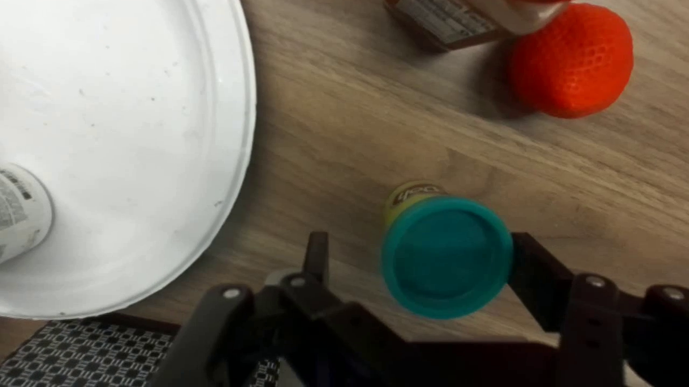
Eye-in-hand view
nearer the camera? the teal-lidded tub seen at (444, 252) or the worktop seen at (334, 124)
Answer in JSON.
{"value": "teal-lidded tub"}

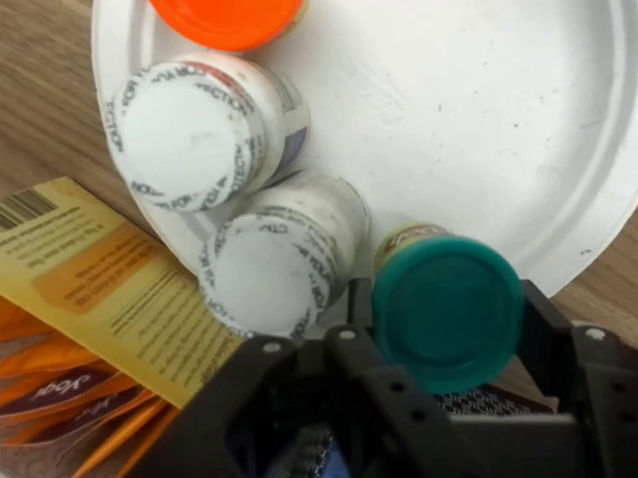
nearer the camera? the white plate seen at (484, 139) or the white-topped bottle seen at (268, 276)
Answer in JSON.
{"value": "white-topped bottle"}

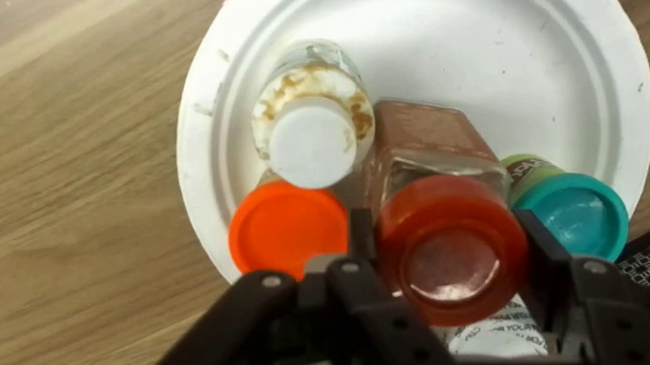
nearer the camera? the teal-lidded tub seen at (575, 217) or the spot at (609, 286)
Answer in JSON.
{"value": "spot at (609, 286)"}

